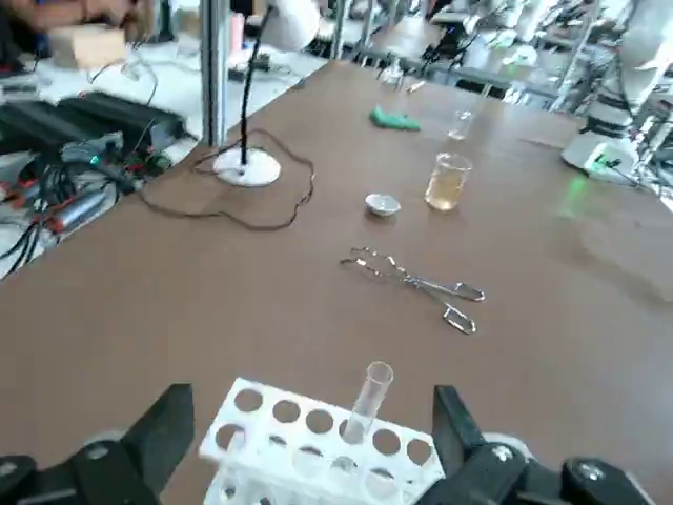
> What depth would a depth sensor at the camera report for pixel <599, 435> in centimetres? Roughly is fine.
~48 cm
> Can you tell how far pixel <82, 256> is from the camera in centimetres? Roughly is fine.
~57 cm
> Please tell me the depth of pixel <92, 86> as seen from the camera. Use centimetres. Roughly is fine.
~113 cm
